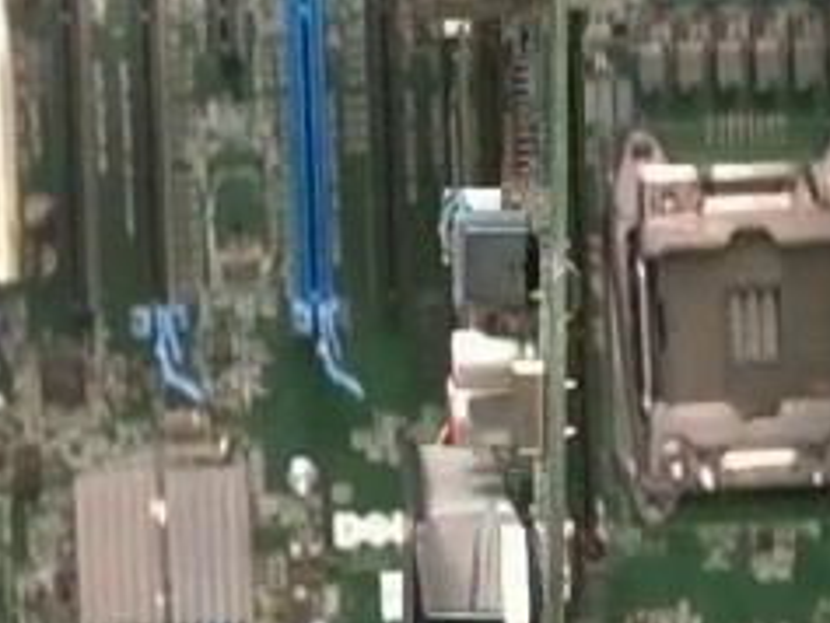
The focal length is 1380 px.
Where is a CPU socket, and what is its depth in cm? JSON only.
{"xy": [747, 267], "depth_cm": 36.5}
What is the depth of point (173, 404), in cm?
36.3
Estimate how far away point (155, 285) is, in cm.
35.8
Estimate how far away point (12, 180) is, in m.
0.35
